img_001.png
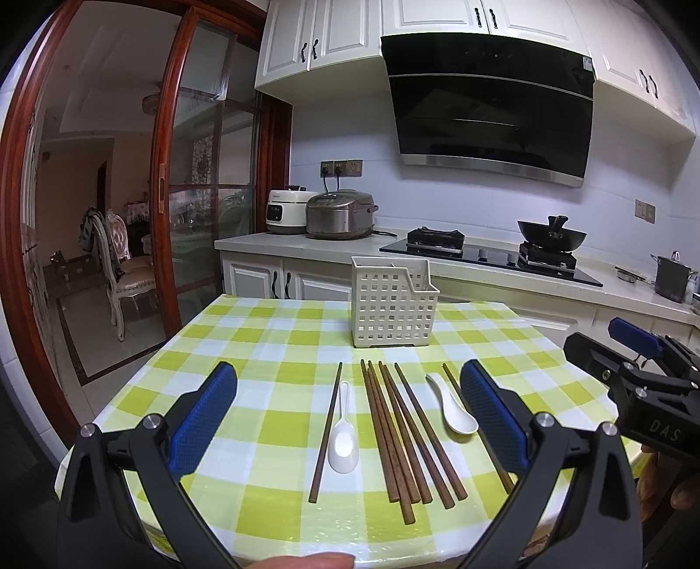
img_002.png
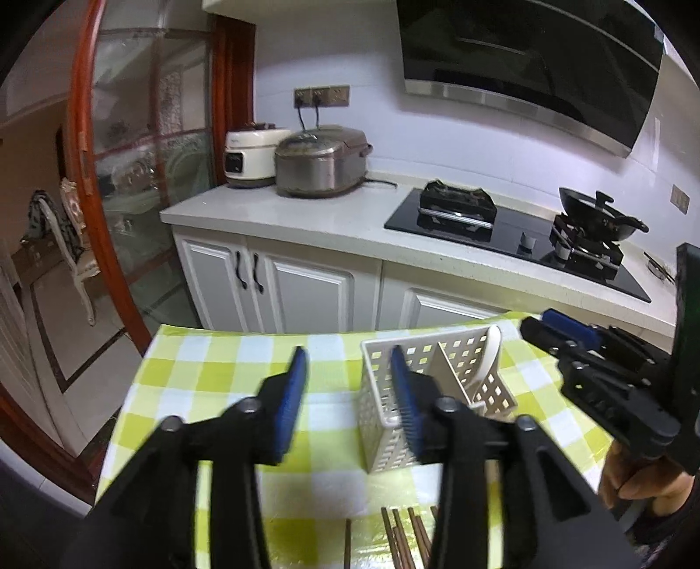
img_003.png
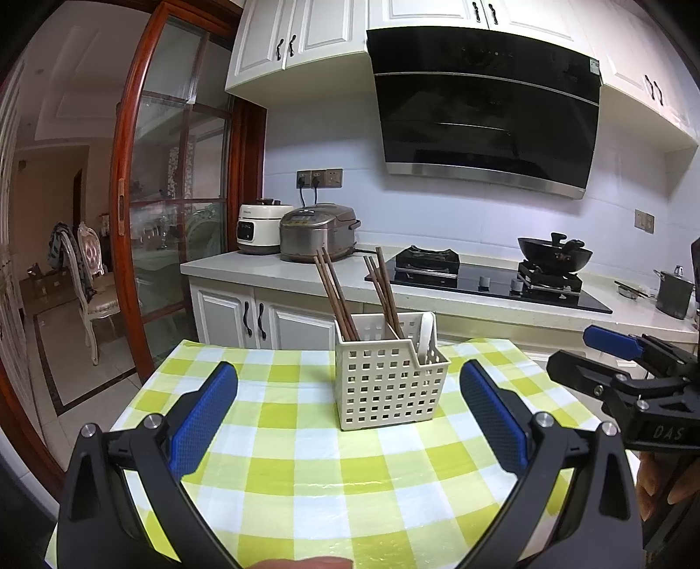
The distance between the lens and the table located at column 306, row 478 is 26.2 centimeters.
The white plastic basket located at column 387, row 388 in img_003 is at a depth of 33.2 centimeters.
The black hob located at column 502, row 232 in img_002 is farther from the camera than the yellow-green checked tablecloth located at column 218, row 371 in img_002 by 25.4 centimeters.
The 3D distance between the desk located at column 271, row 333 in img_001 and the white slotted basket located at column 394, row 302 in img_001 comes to 24.5 centimeters.
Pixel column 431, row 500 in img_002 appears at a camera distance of 22.3 centimeters.
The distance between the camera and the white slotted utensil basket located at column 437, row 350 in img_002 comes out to 24.4 centimeters.
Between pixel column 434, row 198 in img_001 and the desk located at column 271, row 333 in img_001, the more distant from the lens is pixel column 434, row 198 in img_001.
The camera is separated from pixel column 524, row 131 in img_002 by 72.3 centimeters.
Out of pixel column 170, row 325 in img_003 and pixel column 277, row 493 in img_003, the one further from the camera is pixel column 170, row 325 in img_003.
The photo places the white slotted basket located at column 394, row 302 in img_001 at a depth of 45.0 centimeters.
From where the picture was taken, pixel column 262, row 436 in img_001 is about 26.6 centimeters away.
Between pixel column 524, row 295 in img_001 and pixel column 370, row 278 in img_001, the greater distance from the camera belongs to pixel column 524, row 295 in img_001.
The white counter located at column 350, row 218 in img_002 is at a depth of 64.4 centimeters.
